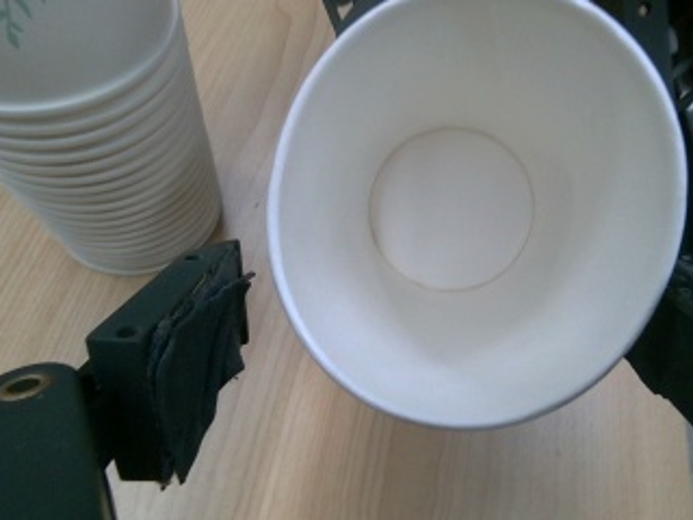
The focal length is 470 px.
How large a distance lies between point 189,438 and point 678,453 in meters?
0.222

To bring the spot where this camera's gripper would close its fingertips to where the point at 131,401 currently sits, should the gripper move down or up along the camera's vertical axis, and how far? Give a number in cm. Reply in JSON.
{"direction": "down", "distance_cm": 1.8}

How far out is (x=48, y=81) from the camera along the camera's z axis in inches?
4.70

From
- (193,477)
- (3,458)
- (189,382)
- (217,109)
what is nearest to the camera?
(3,458)

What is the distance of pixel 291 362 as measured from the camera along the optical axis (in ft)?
0.661

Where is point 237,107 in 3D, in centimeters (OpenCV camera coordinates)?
(-5.8, -8.2, 25.7)

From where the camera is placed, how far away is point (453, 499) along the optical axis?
18.4 cm

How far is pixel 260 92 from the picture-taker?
10.34 inches

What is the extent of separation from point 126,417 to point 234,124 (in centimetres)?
20.6

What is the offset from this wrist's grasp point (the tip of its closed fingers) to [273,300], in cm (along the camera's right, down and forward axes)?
(-5.1, 1.6, 10.2)

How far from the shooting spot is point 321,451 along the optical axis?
188 millimetres

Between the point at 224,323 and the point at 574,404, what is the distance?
181 millimetres

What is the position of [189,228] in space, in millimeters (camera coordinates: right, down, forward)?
(-65, -13, 203)

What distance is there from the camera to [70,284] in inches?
8.18

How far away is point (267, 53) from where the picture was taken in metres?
0.276

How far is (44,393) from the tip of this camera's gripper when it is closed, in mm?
76

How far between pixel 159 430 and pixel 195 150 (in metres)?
0.129

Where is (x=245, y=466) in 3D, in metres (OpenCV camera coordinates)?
(-0.038, 0.079, 0.183)

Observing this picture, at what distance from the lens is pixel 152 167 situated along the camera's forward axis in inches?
6.31

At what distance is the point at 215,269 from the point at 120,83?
74mm

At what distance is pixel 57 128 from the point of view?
0.129 meters

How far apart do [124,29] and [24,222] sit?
13.4 centimetres

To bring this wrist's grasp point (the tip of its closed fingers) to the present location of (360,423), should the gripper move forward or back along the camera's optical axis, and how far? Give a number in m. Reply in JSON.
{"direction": "forward", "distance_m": 0.083}

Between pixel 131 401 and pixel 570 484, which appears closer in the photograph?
pixel 131 401

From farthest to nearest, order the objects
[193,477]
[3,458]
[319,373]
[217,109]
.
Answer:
1. [217,109]
2. [319,373]
3. [193,477]
4. [3,458]

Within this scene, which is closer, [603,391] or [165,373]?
[165,373]

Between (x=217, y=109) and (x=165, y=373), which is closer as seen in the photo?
(x=165, y=373)
